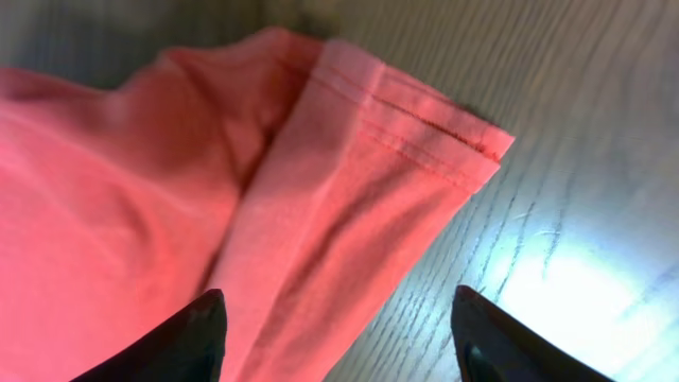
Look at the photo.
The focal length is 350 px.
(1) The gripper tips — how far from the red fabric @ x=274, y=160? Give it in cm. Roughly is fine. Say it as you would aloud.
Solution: eleven centimetres
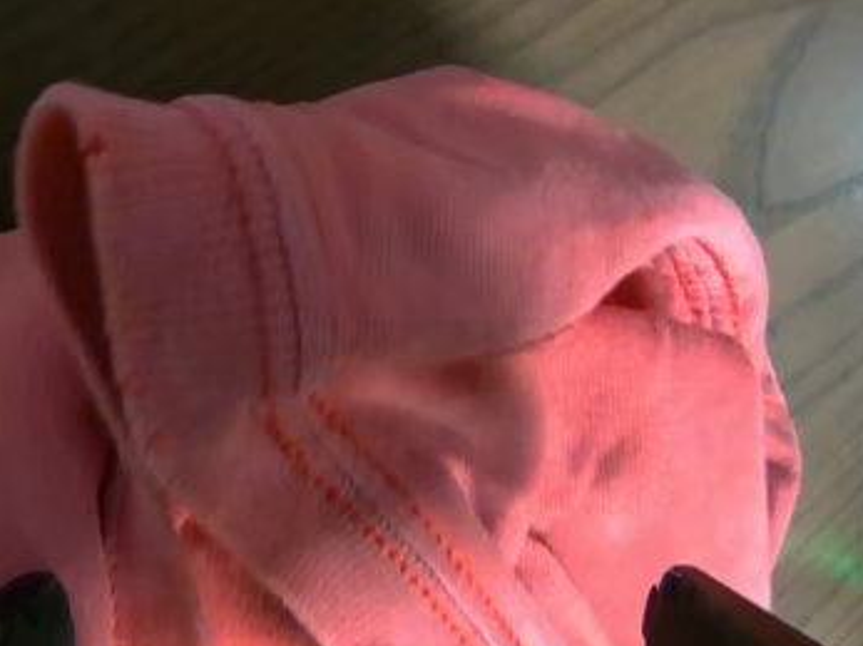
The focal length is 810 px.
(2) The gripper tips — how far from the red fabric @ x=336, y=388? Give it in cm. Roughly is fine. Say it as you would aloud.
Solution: three centimetres
